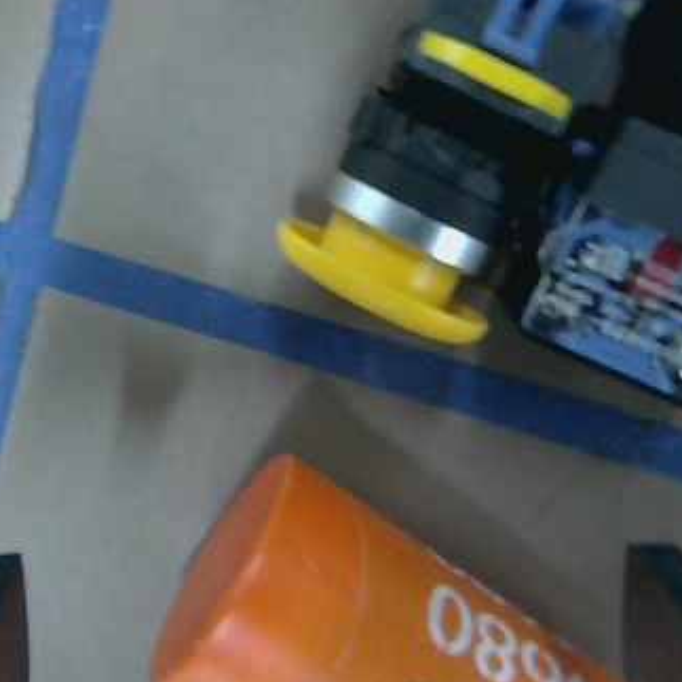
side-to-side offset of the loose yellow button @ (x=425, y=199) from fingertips Right by 17 mm.
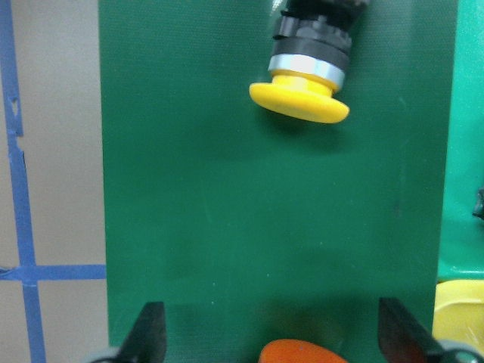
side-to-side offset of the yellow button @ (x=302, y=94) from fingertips Right by 10 mm.
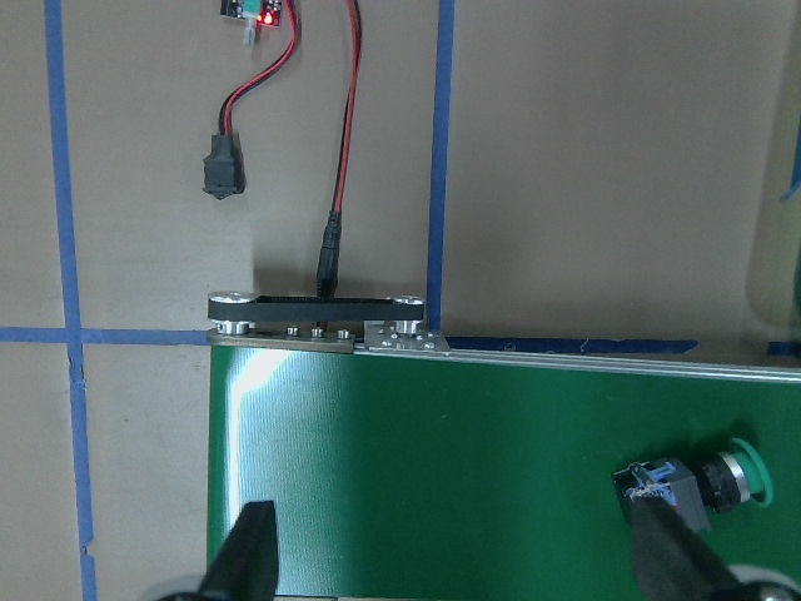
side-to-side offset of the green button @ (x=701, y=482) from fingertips Right by 155 mm.
